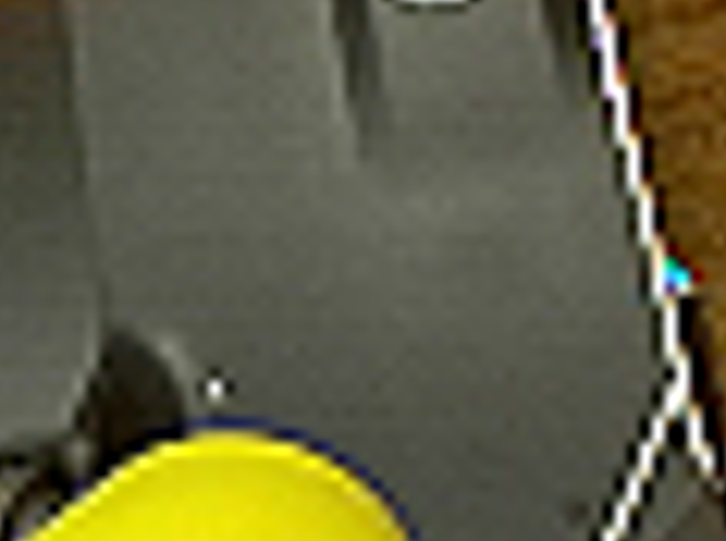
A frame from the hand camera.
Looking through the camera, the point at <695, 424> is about 412mm away.
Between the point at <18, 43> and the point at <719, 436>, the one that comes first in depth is the point at <719, 436>.
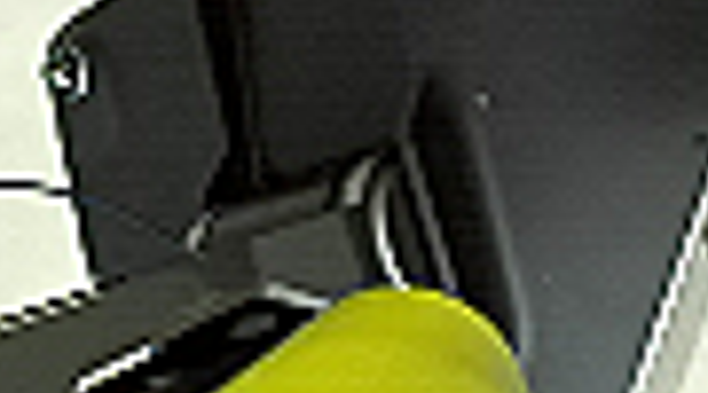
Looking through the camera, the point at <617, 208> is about 438mm away.
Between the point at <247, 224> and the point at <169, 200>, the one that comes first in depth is the point at <247, 224>.
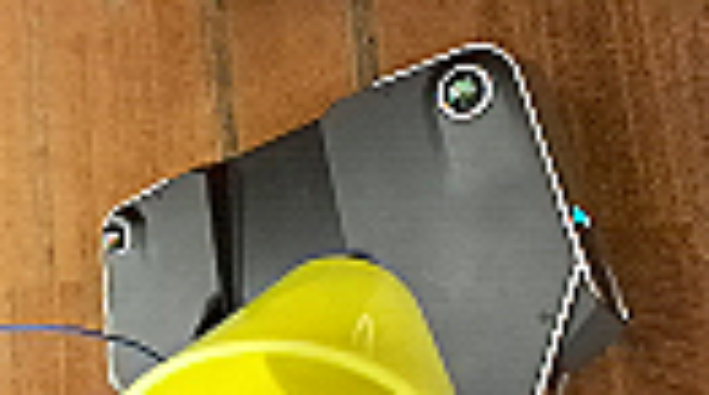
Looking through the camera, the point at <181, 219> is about 665mm away.
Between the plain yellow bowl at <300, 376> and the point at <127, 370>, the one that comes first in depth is the plain yellow bowl at <300, 376>.
